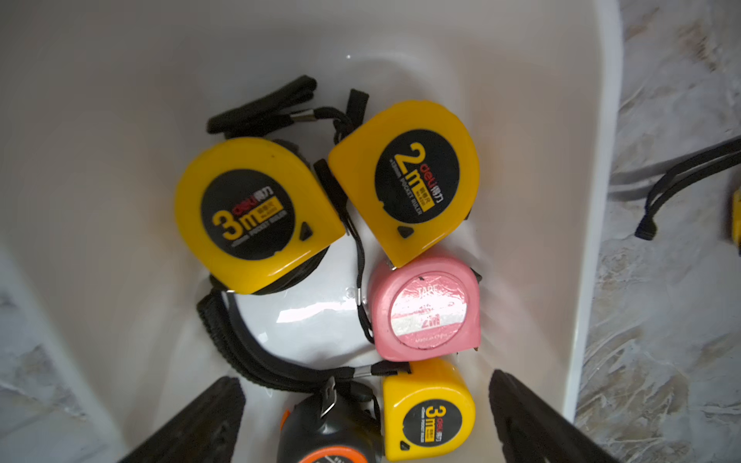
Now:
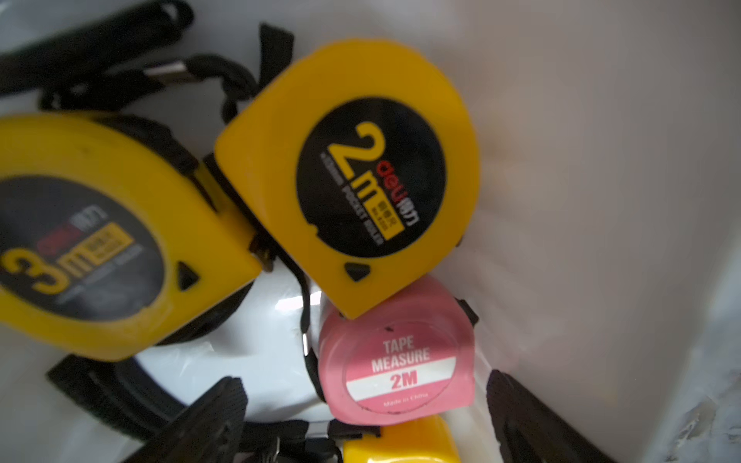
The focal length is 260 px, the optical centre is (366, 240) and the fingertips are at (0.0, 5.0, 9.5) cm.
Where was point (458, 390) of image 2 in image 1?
[468, 332]
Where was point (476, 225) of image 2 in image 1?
[477, 211]
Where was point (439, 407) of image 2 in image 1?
[455, 346]
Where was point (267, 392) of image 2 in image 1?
[323, 342]
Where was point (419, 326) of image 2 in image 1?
[441, 278]
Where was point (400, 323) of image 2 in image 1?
[428, 274]
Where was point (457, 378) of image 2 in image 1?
[468, 322]
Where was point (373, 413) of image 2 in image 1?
[408, 348]
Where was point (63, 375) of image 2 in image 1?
[205, 307]
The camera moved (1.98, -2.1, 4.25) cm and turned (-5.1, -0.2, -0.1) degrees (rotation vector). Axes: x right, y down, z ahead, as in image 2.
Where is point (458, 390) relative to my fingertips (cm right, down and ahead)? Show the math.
In image 1: (468, 332)
Lens distortion: small
With the camera's turn undone = (468, 332) rotated by (5.1, 0.2, 0.1) degrees = (466, 307)
Shift in y = 307 − 390 = -83 px
Pixels from centre = 307 − 240 = 67 px
Depth = (focal length × move down − pixels from centre × move ahead) / shift = (260 × (-2.1) − 67 × 4.25) / (-83) = (-546 − 284.75) / (-83) = -830.75 / (-83) = 10.0 cm
Right of the camera ≈ 3.6 cm
Down from the camera ≈ 5.4 cm
From the fingertips = (right, down, depth) − fingertips = (3.6, 5.4, 10.0) − (0.0, 5.0, 9.5) = (3.6, 0.4, 0.5) cm
Between the fingers? maybe
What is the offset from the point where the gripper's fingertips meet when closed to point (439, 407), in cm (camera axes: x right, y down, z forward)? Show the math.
In image 1: (455, 346)
Lens distortion: small
With the camera's turn undone = (455, 346) rotated by (5.1, 0.2, 0.1) degrees = (453, 320)
Shift in y = 320 − 407 = -87 px
Pixels from centre = 320 − 240 = 80 px
Depth = (focal length × move down − pixels from centre × move ahead) / shift = (260 × (-2.1) − 80 × 4.25) / (-87) = (-546 − 340) / (-87) = -886 / (-87) = 10.2 cm
Right of the camera ≈ 2.9 cm
Down from the camera ≈ 6.1 cm
From the fingertips = (right, down, depth) − fingertips = (2.9, 6.1, 10.2) − (0.0, 5.0, 9.5) = (2.9, 1.1, 0.7) cm
Between the fingers? maybe
